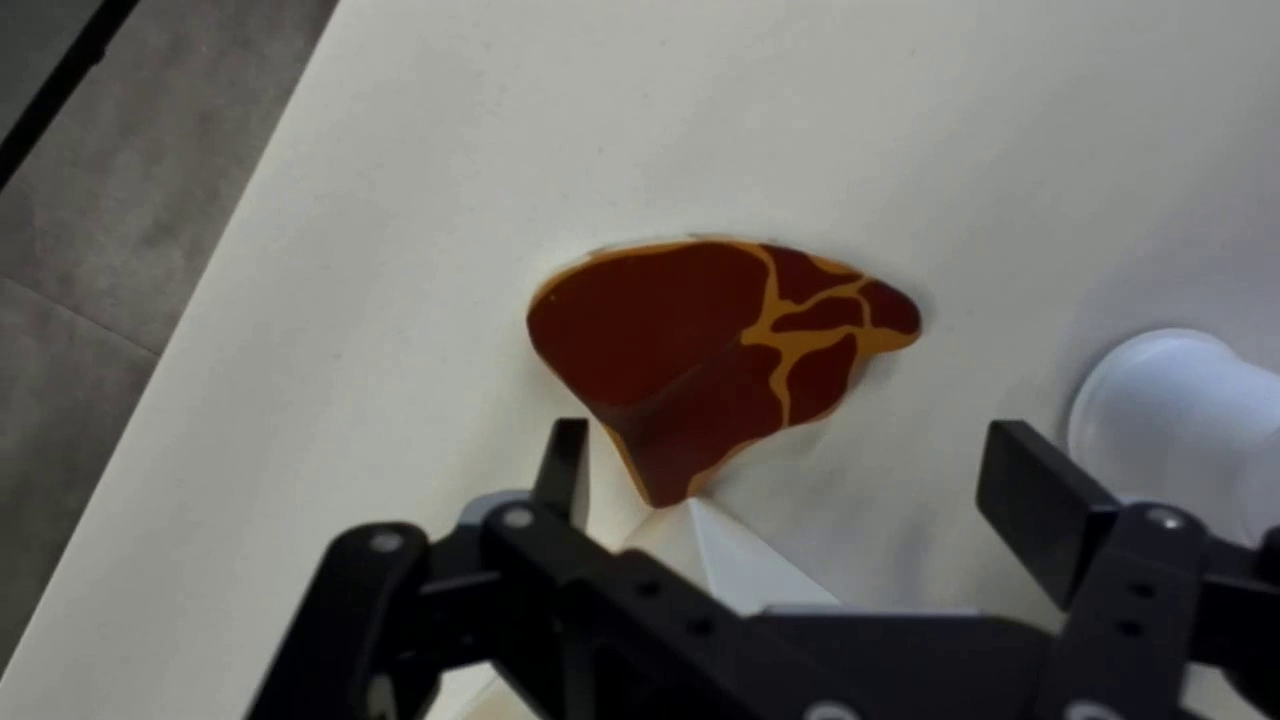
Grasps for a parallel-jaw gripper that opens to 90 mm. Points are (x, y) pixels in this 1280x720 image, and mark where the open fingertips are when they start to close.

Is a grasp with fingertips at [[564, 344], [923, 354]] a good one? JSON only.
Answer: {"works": false, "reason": "finger_hits_object"}

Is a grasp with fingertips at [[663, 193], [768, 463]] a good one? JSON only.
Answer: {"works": true}

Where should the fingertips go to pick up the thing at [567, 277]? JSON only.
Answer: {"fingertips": [[629, 180], [806, 456]]}

